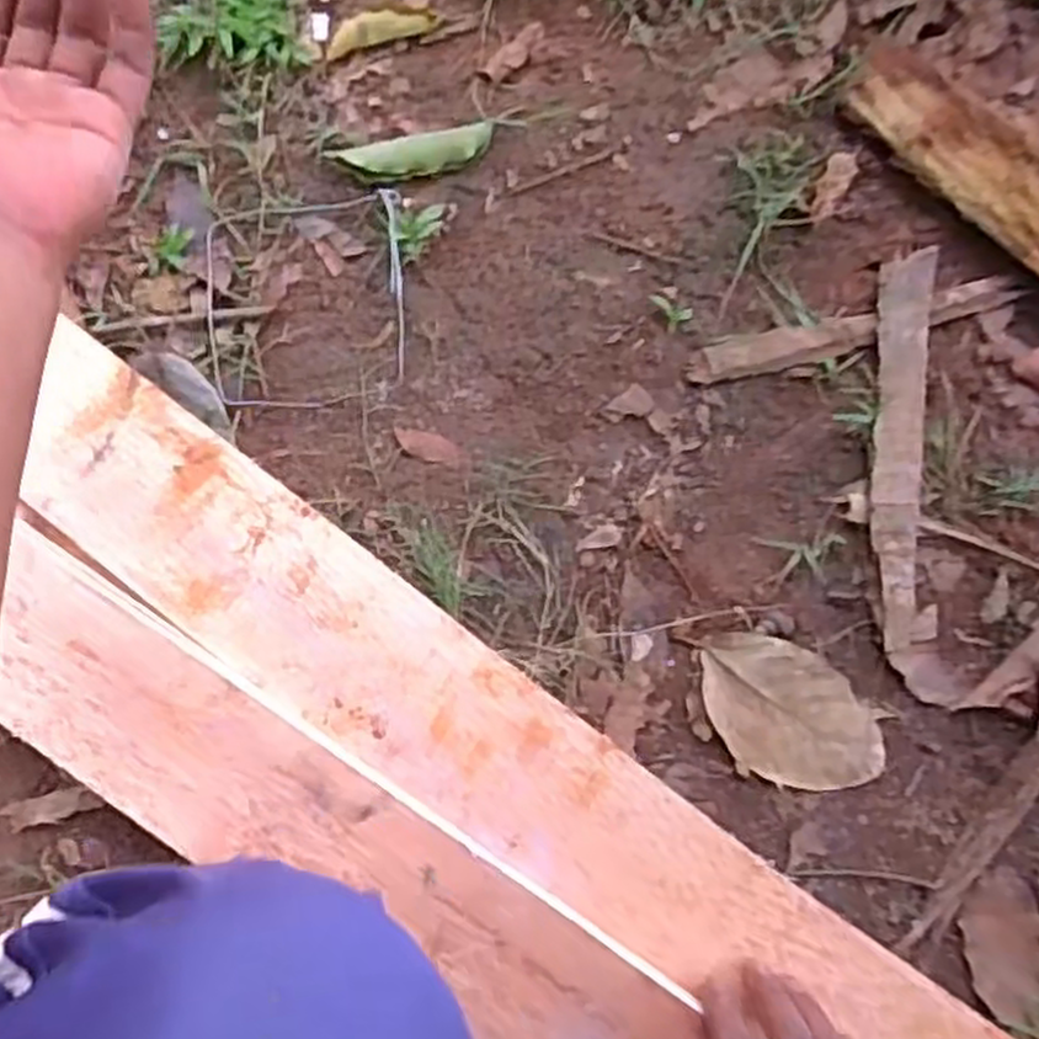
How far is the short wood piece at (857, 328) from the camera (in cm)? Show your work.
Opposite edges: (686, 369), (1020, 293)
True size ~ 20.8 cm
Size in the image = sqrt((1020 - 686)**2 + (369 - 293)**2) = 343 px
Focal length ~ 940 px
Distance from the camera = focal length * true size / size in the image = 940 * 20.8 / 343 = 57.0 cm
